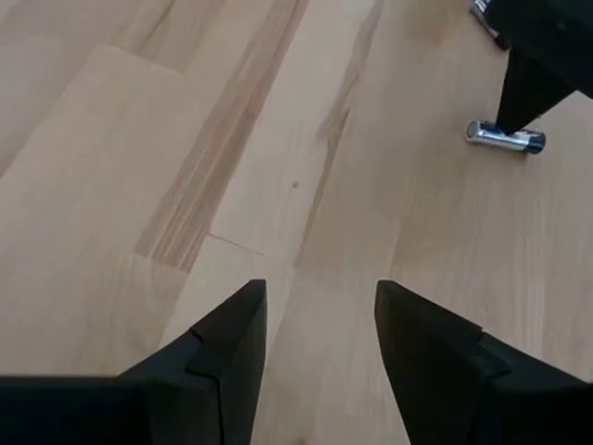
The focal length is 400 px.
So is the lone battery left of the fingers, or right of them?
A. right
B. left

A. right

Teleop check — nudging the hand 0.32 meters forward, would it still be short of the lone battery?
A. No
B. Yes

A. No

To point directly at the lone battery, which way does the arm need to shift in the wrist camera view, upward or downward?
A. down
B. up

B. up

